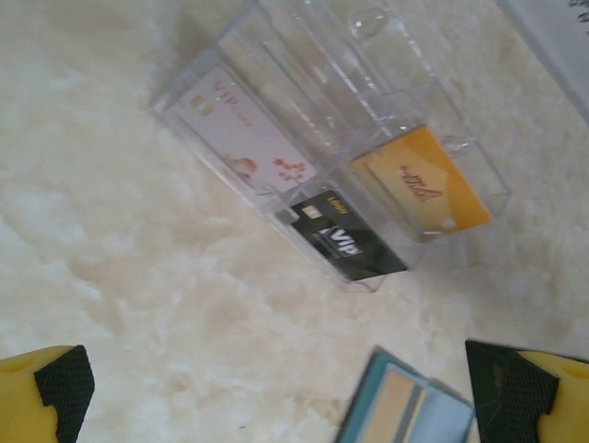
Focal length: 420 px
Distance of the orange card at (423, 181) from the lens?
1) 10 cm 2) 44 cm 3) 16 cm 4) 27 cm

4)

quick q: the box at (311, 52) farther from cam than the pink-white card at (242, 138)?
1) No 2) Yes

2)

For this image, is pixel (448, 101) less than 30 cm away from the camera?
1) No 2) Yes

1)

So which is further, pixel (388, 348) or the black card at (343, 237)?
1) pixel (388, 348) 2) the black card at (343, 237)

1)

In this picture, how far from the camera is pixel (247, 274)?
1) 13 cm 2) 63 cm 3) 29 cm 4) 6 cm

3)

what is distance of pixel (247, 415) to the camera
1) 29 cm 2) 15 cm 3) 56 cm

1)

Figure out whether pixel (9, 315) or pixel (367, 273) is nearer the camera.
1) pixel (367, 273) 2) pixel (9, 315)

2)

